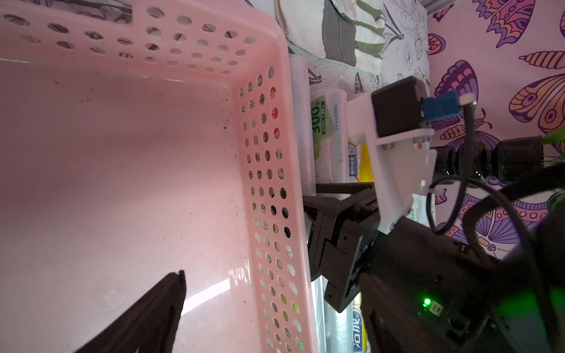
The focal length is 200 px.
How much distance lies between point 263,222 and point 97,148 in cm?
13.9

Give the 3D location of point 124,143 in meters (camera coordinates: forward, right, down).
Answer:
(0.151, -0.113, -0.021)

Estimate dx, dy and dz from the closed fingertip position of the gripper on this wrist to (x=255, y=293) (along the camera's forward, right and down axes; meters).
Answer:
(0.118, -0.019, 0.071)

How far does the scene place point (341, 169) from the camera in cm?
22.6

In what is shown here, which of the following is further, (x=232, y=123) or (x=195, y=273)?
(x=232, y=123)

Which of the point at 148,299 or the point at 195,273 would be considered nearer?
the point at 148,299

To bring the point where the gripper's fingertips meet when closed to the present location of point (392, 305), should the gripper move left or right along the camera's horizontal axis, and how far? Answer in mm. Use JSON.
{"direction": "right", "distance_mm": 48}

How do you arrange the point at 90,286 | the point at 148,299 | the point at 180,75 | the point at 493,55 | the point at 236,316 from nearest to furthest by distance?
the point at 148,299
the point at 90,286
the point at 180,75
the point at 236,316
the point at 493,55

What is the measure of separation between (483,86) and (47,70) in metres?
0.79

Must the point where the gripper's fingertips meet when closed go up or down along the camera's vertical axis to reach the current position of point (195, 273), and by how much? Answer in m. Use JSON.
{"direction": "down", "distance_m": 0.034}

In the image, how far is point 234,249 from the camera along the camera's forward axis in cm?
20.0

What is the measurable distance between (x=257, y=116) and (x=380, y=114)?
9.8 cm

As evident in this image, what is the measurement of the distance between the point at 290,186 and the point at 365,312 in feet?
0.27

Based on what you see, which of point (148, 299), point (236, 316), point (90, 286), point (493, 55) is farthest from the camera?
point (493, 55)

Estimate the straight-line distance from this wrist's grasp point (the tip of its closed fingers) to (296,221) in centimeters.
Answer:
6.0

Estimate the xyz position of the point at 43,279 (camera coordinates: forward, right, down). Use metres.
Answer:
(0.125, -0.146, 0.064)

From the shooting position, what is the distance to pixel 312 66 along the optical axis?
271mm

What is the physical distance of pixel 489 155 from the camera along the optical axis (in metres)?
0.41

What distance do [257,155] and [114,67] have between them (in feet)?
0.41

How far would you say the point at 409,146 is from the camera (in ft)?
0.37

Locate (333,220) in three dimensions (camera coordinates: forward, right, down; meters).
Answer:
(0.139, 0.042, 0.031)

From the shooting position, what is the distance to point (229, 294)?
0.20 meters

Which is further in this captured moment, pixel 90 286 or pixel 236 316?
pixel 236 316

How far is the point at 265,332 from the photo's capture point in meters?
0.21

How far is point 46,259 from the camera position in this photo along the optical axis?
126 mm

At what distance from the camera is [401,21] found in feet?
1.49

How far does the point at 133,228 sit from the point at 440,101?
0.696 feet
